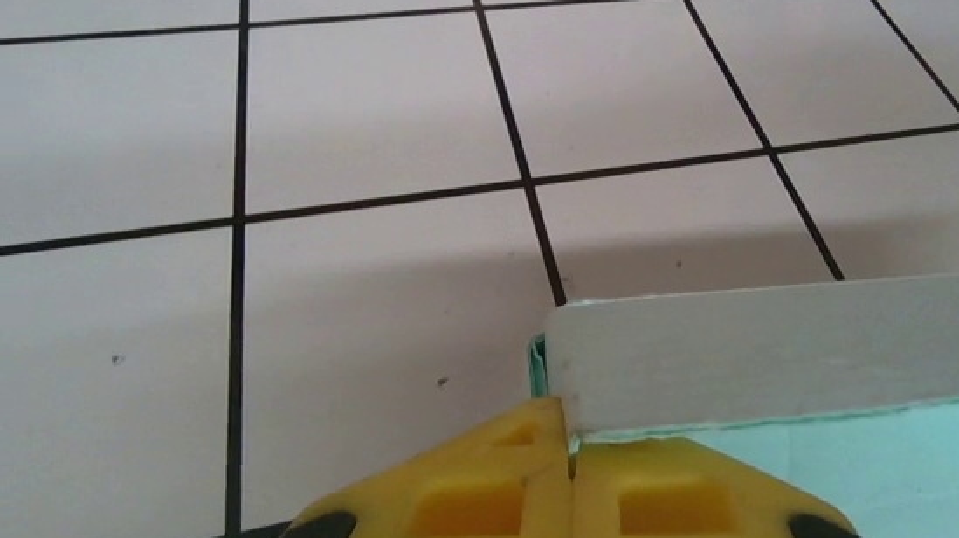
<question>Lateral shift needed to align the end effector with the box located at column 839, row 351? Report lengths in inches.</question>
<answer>Right by 1.4in</answer>
